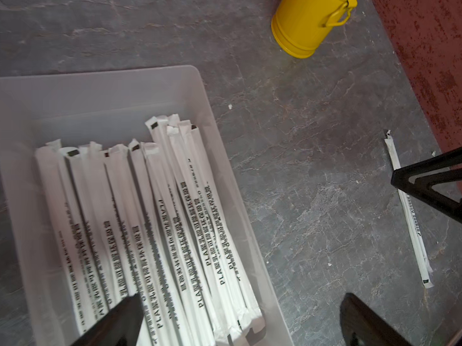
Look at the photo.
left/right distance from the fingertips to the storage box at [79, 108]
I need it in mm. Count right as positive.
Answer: -167
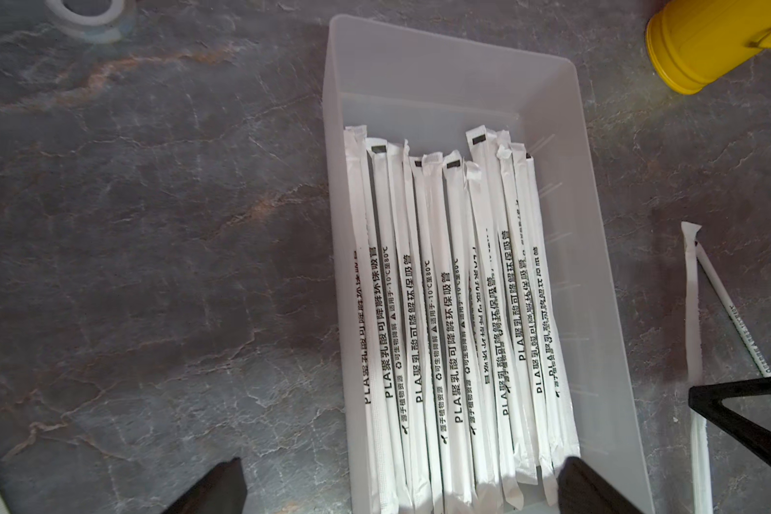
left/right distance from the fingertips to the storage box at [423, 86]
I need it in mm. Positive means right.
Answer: 18
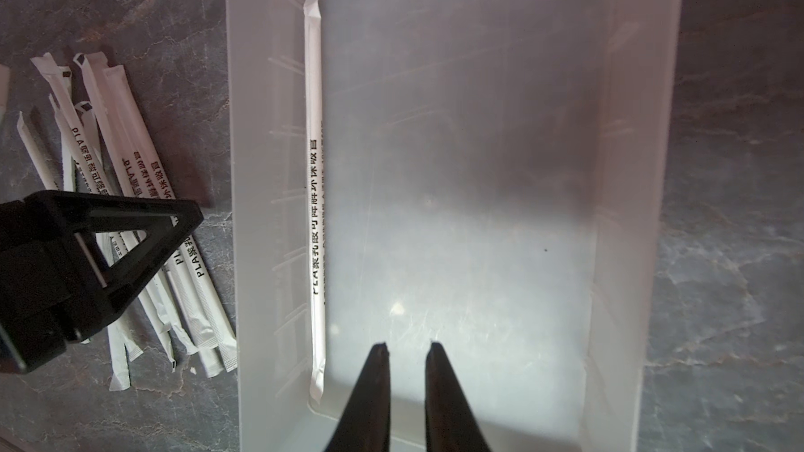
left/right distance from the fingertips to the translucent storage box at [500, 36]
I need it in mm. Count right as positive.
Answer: 48
